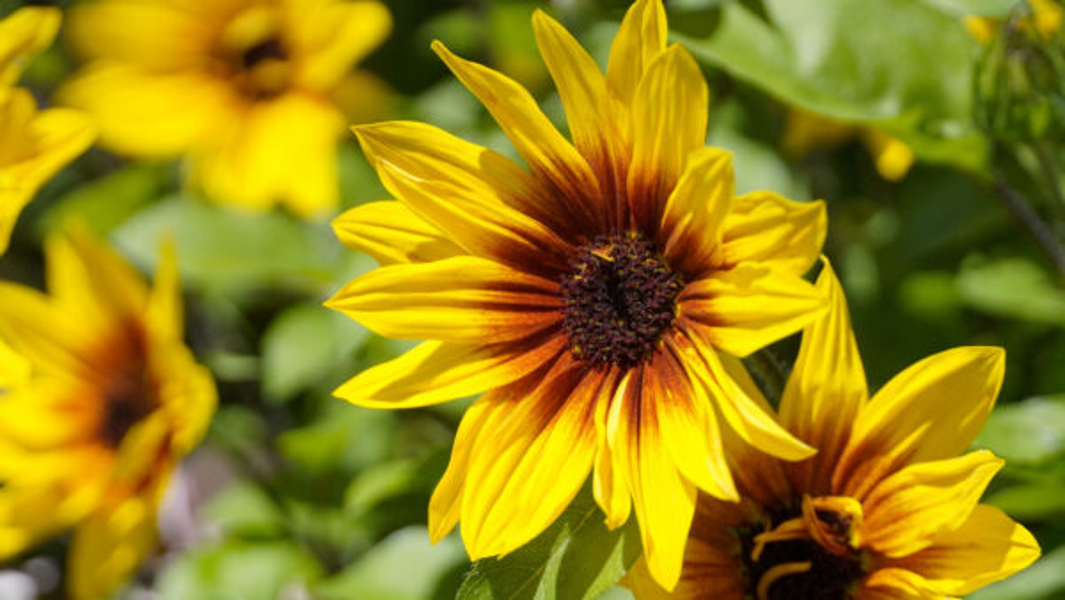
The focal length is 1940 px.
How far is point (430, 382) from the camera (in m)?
0.337
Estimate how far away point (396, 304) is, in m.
0.335
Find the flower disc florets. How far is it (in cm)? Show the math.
Location: (618, 300)
Edges: (600, 364), (636, 233)
Apparent size = sqrt((636 - 600)**2 + (364 - 233)**2) = 136 px
Physical size ~ 2.4 cm
Depth = focal length * physical size / apparent size = 1940 * 2.4 / 136 = 34.2 cm
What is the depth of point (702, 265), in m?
0.334
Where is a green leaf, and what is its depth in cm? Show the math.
Location: (235, 247)
Edges: (118, 229), (343, 263)
Apparent size = sqrt((343 - 118)**2 + (263 - 229)**2) = 228 px
Physical size ~ 5.9 cm
Depth = focal length * physical size / apparent size = 1940 * 5.9 / 228 = 50.2 cm
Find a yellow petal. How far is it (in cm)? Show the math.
Location: (451, 300)
Edges: (329, 300), (560, 304)
Apparent size = sqrt((560 - 329)**2 + (304 - 300)**2) = 231 px
Physical size ~ 4.0 cm
Depth = focal length * physical size / apparent size = 1940 * 4.0 / 231 = 33.6 cm
